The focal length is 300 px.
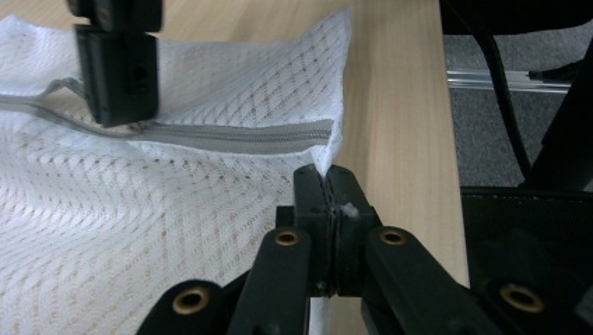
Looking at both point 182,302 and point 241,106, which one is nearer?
point 182,302

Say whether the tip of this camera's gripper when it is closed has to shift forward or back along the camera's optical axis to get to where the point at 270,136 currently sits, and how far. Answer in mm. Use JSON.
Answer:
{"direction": "forward", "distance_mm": 40}

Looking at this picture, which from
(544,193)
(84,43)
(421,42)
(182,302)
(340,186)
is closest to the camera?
(182,302)

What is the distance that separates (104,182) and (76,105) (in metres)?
0.07

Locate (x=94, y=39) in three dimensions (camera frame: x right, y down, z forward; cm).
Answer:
(-7.7, -4.9, 11.4)

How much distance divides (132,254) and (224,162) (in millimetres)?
56

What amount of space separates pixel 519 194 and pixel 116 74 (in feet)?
0.99

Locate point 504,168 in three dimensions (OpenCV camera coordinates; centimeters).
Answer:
(57.2, 0.1, 83.2)

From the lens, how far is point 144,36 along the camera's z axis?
0.399 feet

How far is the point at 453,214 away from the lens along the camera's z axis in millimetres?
128

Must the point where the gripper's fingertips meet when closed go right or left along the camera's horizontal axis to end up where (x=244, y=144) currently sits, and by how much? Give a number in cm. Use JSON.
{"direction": "left", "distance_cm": 3.6}

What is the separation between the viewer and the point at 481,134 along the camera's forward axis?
0.90m

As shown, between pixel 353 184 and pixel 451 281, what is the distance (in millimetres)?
40

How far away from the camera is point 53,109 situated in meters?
0.18

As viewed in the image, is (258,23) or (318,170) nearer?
(318,170)

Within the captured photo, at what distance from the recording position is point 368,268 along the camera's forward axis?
2.84 inches

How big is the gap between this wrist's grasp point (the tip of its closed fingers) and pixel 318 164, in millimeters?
9

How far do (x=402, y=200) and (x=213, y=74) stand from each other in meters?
0.13

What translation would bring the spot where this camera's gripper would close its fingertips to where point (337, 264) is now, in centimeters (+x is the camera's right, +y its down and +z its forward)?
(0.1, 1.8, -3.5)

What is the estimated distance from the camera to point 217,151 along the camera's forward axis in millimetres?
150

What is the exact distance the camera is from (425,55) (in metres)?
0.19

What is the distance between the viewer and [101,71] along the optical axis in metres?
0.12

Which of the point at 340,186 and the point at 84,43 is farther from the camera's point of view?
the point at 84,43

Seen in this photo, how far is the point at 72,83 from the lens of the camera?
0.19 metres

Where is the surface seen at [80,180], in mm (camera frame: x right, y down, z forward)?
(-106, 6, 147)

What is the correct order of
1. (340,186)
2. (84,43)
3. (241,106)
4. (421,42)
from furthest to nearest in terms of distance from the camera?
(421,42) > (241,106) > (84,43) > (340,186)

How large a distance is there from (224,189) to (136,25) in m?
0.07
